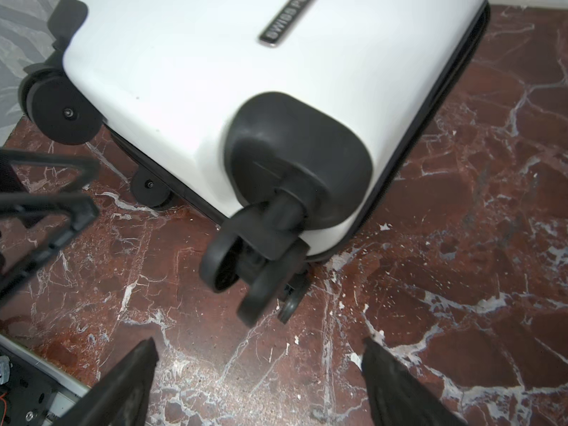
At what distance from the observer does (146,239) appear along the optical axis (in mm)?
342

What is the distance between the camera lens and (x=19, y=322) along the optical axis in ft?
1.02

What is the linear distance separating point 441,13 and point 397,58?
0.04 m

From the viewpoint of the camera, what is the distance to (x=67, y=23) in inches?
6.87

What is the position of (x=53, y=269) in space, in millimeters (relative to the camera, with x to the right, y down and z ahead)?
(-361, 83, 333)

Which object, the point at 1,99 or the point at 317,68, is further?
the point at 1,99

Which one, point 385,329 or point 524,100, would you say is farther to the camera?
point 524,100

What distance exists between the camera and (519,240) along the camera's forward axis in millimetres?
325

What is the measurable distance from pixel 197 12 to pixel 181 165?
0.316ft

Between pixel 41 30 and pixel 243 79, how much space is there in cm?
68.8

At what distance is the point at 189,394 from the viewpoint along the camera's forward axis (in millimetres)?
282

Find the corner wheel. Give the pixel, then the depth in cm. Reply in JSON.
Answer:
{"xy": [247, 265], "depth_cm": 13.2}

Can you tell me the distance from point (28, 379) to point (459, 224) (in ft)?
1.97

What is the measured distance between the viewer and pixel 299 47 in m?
0.14

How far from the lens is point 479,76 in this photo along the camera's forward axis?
1.304 ft

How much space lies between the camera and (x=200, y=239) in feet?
1.11

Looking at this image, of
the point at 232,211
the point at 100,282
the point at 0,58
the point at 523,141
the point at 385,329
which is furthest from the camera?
the point at 0,58

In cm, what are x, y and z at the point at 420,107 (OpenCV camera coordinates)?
(8.0, -5.9, 15.6)
